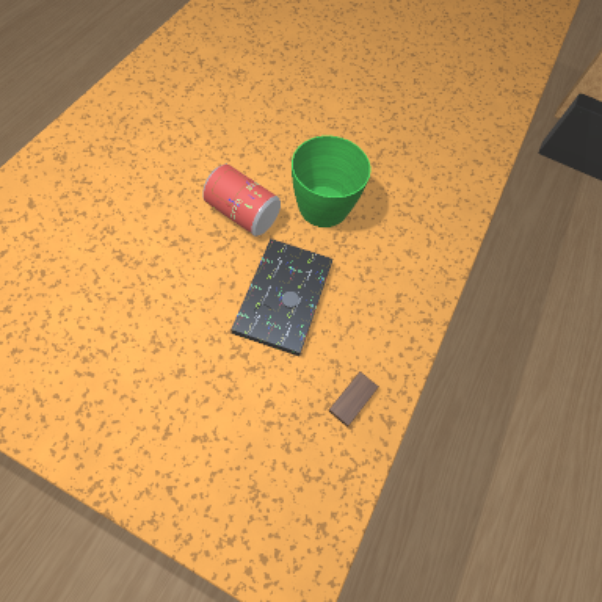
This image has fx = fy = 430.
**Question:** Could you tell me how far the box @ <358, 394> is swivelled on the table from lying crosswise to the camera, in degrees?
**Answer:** 50 degrees

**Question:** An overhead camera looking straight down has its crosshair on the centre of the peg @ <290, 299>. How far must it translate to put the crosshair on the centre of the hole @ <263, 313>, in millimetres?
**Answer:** 46 millimeters

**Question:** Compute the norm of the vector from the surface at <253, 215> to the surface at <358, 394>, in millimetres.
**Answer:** 314 millimeters

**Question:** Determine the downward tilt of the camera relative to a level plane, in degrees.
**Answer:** 65 degrees

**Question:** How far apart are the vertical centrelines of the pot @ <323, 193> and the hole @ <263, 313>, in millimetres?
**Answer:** 238 millimeters

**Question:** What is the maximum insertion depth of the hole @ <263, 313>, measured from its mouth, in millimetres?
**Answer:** 4 millimeters

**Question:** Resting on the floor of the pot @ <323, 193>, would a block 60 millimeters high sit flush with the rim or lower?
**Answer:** yes

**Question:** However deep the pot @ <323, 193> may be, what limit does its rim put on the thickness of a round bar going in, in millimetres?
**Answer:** 120 millimeters

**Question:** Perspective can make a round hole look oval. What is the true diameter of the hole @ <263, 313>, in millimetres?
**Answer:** 28 millimeters

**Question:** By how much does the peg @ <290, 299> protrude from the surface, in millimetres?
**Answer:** 6 millimeters

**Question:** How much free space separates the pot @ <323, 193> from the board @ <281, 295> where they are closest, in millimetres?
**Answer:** 56 millimeters

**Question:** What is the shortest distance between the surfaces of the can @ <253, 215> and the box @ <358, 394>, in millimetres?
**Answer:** 274 millimeters

